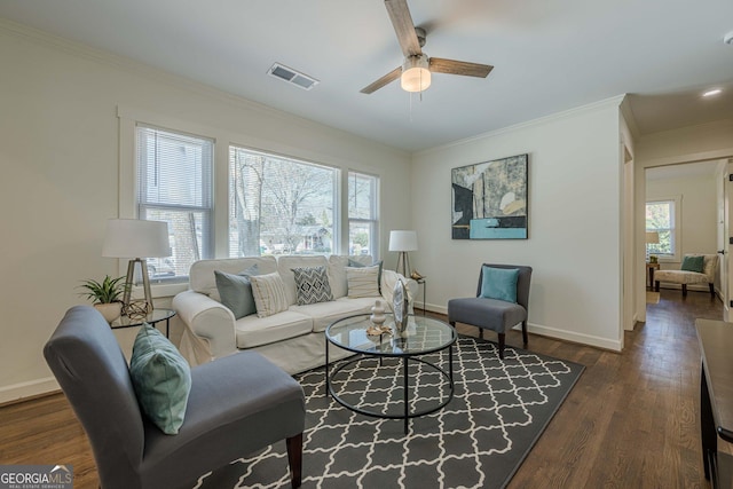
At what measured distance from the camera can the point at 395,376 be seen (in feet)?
8.36

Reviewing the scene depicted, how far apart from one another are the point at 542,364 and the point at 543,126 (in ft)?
8.77

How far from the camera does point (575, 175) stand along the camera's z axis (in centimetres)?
341

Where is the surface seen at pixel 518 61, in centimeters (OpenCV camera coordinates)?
(122, -148, 249)

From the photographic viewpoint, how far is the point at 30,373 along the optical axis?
221 centimetres

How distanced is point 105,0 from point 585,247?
449cm

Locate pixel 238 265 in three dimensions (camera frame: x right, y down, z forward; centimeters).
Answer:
(-122, 20, 295)

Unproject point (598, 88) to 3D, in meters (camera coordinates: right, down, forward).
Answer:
(2.19, -1.47, 2.92)

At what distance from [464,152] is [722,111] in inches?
103

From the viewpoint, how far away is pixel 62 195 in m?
2.28

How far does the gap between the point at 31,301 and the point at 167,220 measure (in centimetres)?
105

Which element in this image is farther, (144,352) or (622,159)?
(622,159)

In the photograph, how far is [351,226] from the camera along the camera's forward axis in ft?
14.3

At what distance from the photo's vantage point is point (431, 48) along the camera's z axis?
2.35 m

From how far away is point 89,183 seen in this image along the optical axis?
94.1 inches

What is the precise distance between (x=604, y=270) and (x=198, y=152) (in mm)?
4262

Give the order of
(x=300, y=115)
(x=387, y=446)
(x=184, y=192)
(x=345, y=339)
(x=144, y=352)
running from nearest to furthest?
(x=144, y=352), (x=387, y=446), (x=345, y=339), (x=184, y=192), (x=300, y=115)

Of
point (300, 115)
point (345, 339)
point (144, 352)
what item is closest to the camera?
point (144, 352)

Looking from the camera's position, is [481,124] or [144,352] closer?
[144,352]

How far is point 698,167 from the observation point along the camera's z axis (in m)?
6.02

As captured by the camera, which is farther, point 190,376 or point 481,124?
point 481,124

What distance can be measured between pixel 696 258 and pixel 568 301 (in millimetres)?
5343

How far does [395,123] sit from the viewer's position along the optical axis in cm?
384
